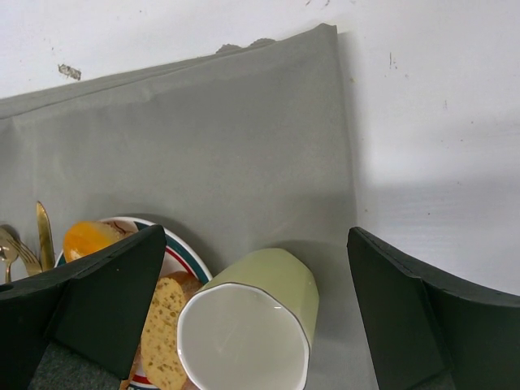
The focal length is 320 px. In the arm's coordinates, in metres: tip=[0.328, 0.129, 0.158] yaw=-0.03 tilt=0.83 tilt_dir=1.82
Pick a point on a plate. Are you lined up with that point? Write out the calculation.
Plate: at (181, 257)
Spot straight below the gripper: (304, 203)
Gap right in the picture ≈ -0.112 m
Gap up in the picture ≈ -0.053 m
Picture right, in the arm's axes = (cos(yaw), sin(yaw)) = (cos(-0.03), sin(-0.03)) = (1.000, -0.030)
Picture up, in the arm's axes = (-sin(yaw), cos(yaw)) = (0.030, 1.000)
Move = gap right * picture right + gap up * picture up = -0.112 * (1.000, -0.030) + (-0.053) * (0.030, 1.000) = (-0.114, -0.050) m
Goal = tip + move = (0.328, 0.129) + (-0.114, -0.050) = (0.214, 0.079) m
Distance to move = sqrt((-0.114)^2 + (-0.050)^2) = 0.124 m
Lined up (within 0.02 m)? 0.124 >= 0.02, so no
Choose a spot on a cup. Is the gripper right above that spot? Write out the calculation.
Cup: at (246, 327)
Spot straight below the gripper: (304, 203)
Gap right in the picture ≈ -0.018 m
Gap up in the picture ≈ -0.066 m
Picture right, in the arm's axes = (cos(yaw), sin(yaw)) = (cos(-0.03), sin(-0.03)) = (1.000, -0.030)
Picture up, in the arm's axes = (-sin(yaw), cos(yaw)) = (0.030, 1.000)
Move = gap right * picture right + gap up * picture up = -0.018 * (1.000, -0.030) + (-0.066) * (0.030, 1.000) = (-0.020, -0.065) m
Goal = tip + move = (0.328, 0.129) + (-0.020, -0.065) = (0.308, 0.064) m
Distance to move = sqrt((-0.020)^2 + (-0.065)^2) = 0.068 m
Lined up (within 0.02 m)? 0.068 >= 0.02, so no
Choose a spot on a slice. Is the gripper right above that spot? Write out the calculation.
Slice: at (163, 369)
Spot straight below the gripper: (304, 203)
Gap right in the picture ≈ -0.125 m
Gap up in the picture ≈ -0.157 m
Picture right, in the arm's axes = (cos(yaw), sin(yaw)) = (cos(-0.03), sin(-0.03)) = (1.000, -0.030)
Picture up, in the arm's axes = (-sin(yaw), cos(yaw)) = (0.030, 1.000)
Move = gap right * picture right + gap up * picture up = -0.125 * (1.000, -0.030) + (-0.157) * (0.030, 1.000) = (-0.130, -0.153) m
Goal = tip + move = (0.328, 0.129) + (-0.130, -0.153) = (0.198, -0.024) m
Distance to move = sqrt((-0.130)^2 + (-0.153)^2) = 0.201 m
Lined up (within 0.02 m)? 0.201 >= 0.02, so no
